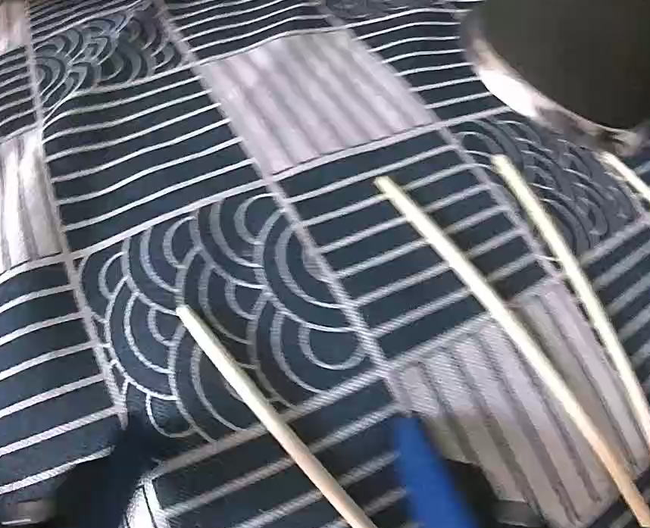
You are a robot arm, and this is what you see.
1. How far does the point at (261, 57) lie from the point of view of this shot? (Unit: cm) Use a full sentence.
In this image, the depth of the point at (261, 57) is roughly 19.1 cm.
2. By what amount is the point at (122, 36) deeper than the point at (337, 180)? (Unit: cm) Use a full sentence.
In this image, the point at (122, 36) is behind the point at (337, 180) by roughly 3.2 cm.
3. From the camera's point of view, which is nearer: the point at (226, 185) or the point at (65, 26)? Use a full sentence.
Comparing the point at (226, 185) and the point at (65, 26), the smaller distance from the camera belongs to the point at (226, 185).
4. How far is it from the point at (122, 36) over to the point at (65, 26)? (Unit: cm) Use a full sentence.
The distance separating the point at (122, 36) and the point at (65, 26) is roughly 4.3 cm.
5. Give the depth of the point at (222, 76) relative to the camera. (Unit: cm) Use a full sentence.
In camera coordinates, the point at (222, 76) has a depth of 18.3 cm.
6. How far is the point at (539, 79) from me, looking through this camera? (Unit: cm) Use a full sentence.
The point at (539, 79) sits 18.5 cm from the camera.
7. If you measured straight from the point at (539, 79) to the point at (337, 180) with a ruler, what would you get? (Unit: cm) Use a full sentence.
Measured in 3D, the distance from the point at (539, 79) to the point at (337, 180) is 11.1 cm.
